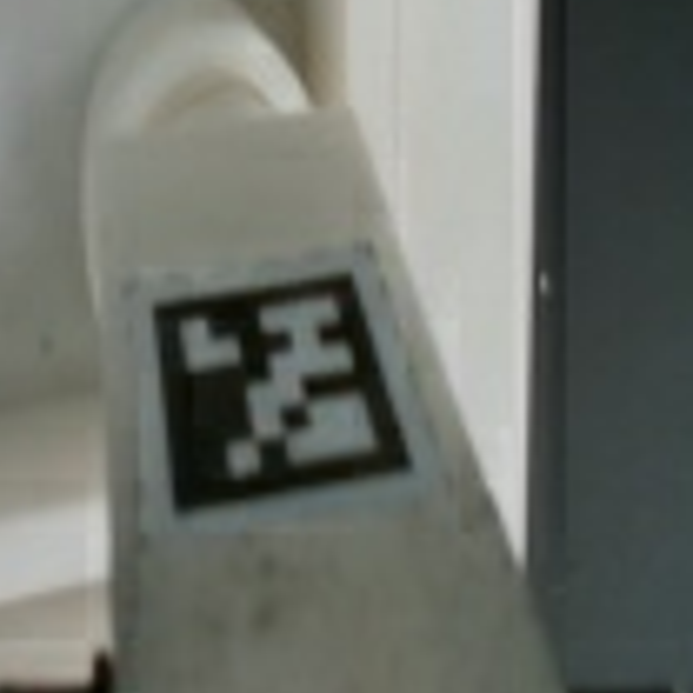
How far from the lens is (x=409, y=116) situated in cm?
14.3

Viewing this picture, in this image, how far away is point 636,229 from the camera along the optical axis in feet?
0.626

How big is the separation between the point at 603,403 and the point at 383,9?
7.5 centimetres

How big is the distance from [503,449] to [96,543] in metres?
0.059

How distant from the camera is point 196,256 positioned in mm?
95

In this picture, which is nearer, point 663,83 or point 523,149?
point 523,149

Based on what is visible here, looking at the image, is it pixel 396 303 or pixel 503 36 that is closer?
pixel 396 303

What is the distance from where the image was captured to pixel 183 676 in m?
0.071

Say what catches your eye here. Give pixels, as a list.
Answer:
- leg (289, 469)

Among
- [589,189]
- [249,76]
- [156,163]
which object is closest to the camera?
[156,163]

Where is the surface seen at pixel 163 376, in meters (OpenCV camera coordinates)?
(-0.015, 0.001, 0.086)

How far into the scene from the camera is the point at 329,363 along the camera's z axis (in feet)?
0.289

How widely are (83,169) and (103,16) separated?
0.045 ft

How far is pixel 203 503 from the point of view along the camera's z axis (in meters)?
0.079

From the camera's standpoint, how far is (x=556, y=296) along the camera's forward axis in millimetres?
188

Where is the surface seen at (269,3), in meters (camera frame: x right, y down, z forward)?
(-0.012, -0.030, 0.162)

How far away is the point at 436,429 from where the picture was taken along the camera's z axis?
0.277 ft
